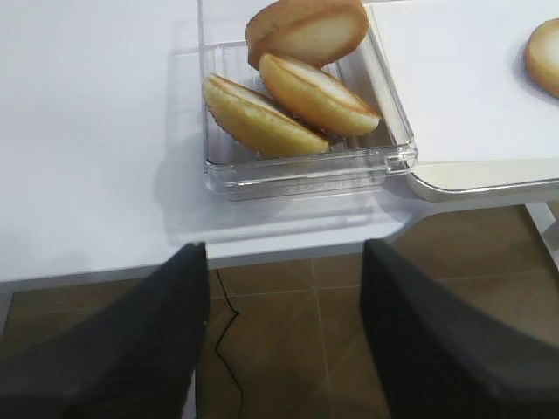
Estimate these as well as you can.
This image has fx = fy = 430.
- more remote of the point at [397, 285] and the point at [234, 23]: the point at [234, 23]
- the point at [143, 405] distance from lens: 7.0 cm
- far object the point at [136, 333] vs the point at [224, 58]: the point at [224, 58]
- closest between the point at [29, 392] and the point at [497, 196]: the point at [29, 392]
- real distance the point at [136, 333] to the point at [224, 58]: 35.4 cm
